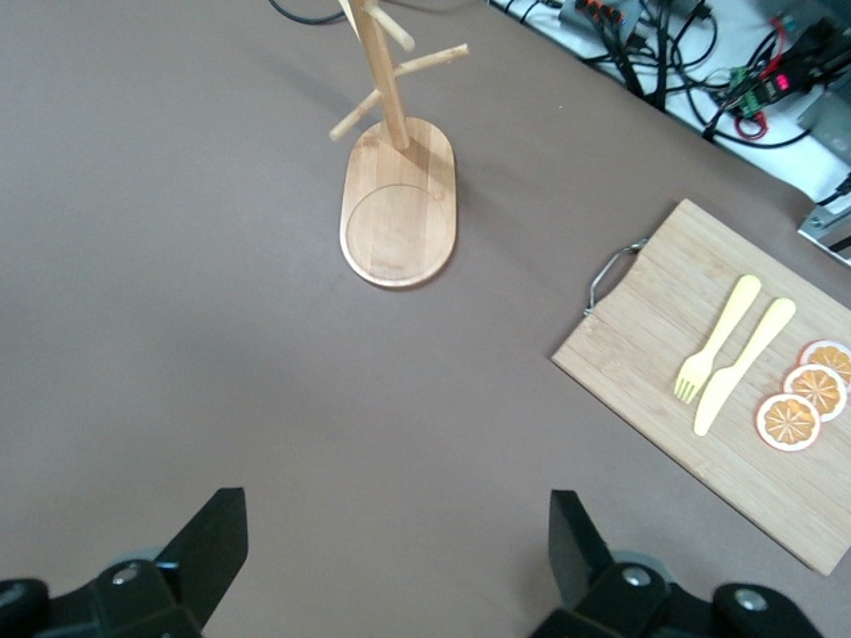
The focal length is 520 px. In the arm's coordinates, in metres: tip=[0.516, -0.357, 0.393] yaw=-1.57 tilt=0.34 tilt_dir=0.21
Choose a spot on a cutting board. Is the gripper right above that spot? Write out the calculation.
Cutting board: at (628, 348)
Spot straight below the gripper: (450, 471)
Gap right in the image ≈ 0.193 m
Gap up in the image ≈ 0.123 m
Image right, in the arm's axes = (cos(yaw), sin(yaw)) = (cos(-1.57), sin(-1.57)) = (0.001, -1.000)
Image up, in the arm's axes = (-sin(yaw), cos(yaw)) = (1.000, 0.001)
Move = gap right × image right + gap up × image up = 0.193 × (0.001, -1.000) + 0.123 × (1.000, 0.001) = (0.123, -0.193) m
Target = tip + move = (0.516, -0.357) + (0.123, -0.193) = (0.639, -0.550) m
Length of the move = √(0.123² + (-0.193)²) = 0.229 m
Lined up (within 0.02 m)? 0.229 ≥ 0.02, so no
